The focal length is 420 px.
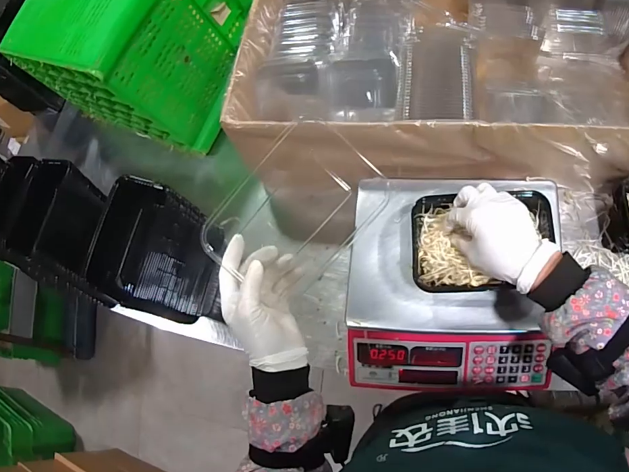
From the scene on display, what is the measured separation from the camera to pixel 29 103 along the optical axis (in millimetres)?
952

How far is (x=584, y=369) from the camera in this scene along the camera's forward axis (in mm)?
340

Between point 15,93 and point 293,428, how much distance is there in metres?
1.13

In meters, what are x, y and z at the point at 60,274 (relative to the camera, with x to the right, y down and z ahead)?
(-0.426, 0.078, 0.601)

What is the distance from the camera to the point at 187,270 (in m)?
0.62

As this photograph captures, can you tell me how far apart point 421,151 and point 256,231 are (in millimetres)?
333

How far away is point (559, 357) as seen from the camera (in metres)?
0.38

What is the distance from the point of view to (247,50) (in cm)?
65.4

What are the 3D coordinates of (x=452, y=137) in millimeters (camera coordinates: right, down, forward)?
(179, -127, 510)

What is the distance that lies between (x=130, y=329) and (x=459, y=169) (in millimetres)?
1455

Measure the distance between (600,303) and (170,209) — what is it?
52.6cm

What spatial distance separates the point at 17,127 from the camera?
3.777 feet

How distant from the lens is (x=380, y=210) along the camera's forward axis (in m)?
0.59

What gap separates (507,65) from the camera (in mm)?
702

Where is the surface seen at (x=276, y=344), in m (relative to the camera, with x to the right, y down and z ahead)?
(-0.038, 0.104, 0.388)

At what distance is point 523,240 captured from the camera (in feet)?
1.25

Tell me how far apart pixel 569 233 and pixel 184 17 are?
29.75 inches
